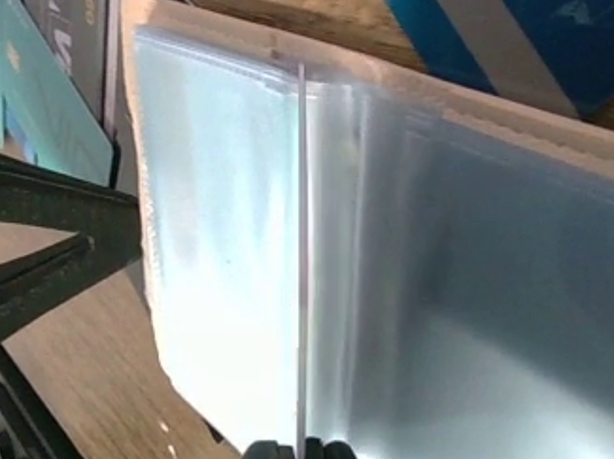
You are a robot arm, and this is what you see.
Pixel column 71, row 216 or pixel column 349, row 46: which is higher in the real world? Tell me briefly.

It's pixel column 71, row 216.

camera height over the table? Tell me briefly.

It's 8.2 centimeters up.

